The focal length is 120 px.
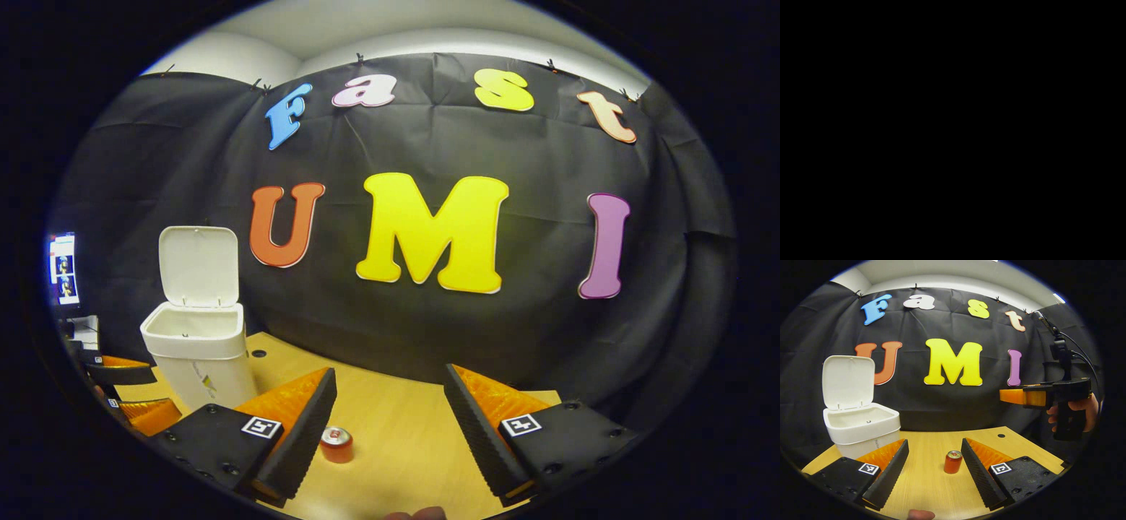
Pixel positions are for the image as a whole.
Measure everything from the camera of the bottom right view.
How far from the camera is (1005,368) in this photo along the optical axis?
74.7 cm

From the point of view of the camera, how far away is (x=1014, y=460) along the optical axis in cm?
7.3

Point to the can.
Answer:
[953,462]

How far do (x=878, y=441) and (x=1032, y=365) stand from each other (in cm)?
117.2

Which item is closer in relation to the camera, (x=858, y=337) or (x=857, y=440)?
(x=857, y=440)

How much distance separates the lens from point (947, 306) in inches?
25.66

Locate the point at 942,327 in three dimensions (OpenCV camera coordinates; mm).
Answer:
(-57, -462, 646)

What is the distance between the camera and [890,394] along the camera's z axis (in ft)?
1.922

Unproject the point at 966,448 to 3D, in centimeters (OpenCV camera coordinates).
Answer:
(1.9, 8.0, 12.3)

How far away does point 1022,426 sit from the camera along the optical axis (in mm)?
881

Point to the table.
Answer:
(931,491)

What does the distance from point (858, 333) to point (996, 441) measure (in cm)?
123.7

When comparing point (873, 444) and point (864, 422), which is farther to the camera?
point (864, 422)

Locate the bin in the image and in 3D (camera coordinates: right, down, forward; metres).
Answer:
(860,430), at (-0.191, 0.097, 0.171)

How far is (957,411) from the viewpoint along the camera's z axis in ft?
2.276

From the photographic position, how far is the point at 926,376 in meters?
0.629

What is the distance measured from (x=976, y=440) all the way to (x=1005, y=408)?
1.151 ft

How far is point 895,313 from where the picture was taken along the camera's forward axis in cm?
57.3

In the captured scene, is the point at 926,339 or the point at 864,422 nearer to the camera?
the point at 864,422

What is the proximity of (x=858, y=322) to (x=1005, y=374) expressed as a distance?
117.8 cm
